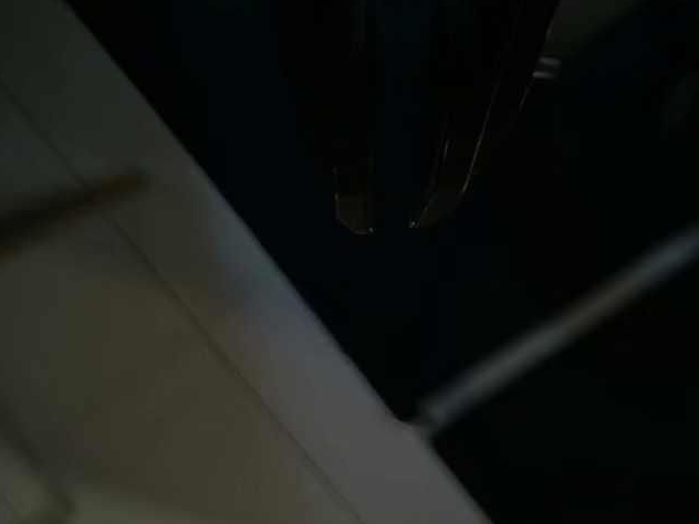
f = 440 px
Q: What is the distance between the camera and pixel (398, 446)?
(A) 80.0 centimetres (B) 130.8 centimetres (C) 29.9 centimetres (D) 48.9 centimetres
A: (A)
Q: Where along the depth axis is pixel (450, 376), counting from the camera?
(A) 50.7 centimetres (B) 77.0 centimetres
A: (B)
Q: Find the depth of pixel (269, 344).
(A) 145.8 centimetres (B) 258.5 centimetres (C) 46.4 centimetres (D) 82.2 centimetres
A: (D)
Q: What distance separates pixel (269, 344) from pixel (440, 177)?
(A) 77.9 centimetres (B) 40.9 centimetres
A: (A)
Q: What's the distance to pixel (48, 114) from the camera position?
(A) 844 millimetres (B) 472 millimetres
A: (A)
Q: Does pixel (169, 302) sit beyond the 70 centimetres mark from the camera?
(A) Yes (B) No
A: (A)
